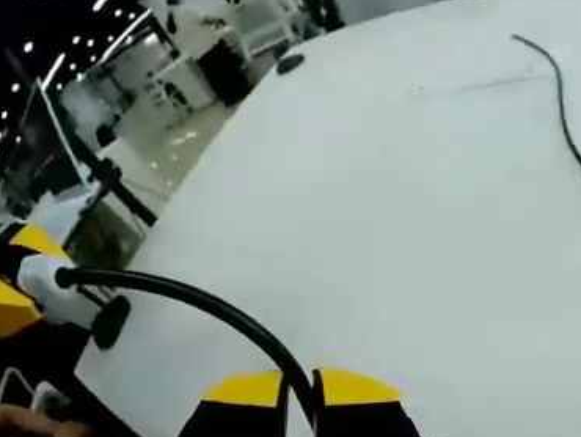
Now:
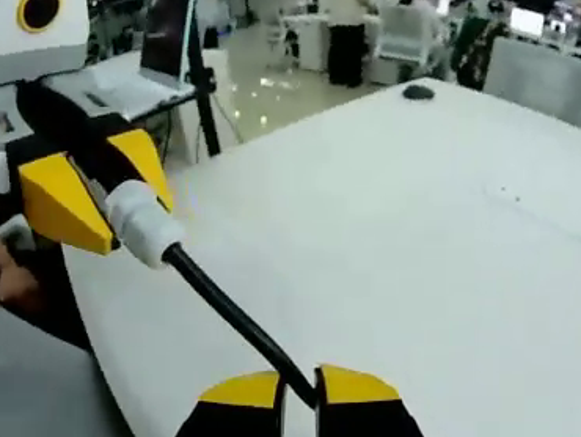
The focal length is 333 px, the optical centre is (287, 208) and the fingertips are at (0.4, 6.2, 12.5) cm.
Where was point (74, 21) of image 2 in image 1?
out of view
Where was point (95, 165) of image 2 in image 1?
[5, 264]
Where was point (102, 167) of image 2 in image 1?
[10, 262]
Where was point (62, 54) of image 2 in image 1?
out of view
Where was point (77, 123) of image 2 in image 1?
out of view
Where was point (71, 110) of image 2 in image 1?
out of view
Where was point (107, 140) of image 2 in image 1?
[9, 243]
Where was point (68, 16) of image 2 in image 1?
out of view
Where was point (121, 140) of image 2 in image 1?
[18, 237]
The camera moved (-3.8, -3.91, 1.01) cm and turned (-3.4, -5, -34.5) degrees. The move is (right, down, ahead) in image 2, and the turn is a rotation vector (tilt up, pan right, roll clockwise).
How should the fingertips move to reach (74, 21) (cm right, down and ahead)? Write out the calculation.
Same point in image 1: out of view, so can't triangulate
Depth ≈ 14.1 cm
Right of the camera ≈ -12.4 cm
Down from the camera ≈ -10.9 cm
From the fingertips = (right, down, depth) - fingertips = (-12.4, -10.9, 14.1) - (0.4, 6.2, 12.5) = (-12.8, -17.1, 1.6) cm
Would closing now pinch that exact spot? no
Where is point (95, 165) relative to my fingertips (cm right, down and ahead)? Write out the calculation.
Same point in image 1: (5, 264)
Lens distortion: too large to triangulate
Depth ≈ 13.3 cm
Right of the camera ≈ -8.8 cm
Down from the camera ≈ -1.9 cm
From the fingertips = (right, down, depth) - fingertips = (-8.8, -1.9, 13.3) - (0.4, 6.2, 12.5) = (-9.2, -8.1, 0.8) cm
Would closing now pinch that exact spot? no
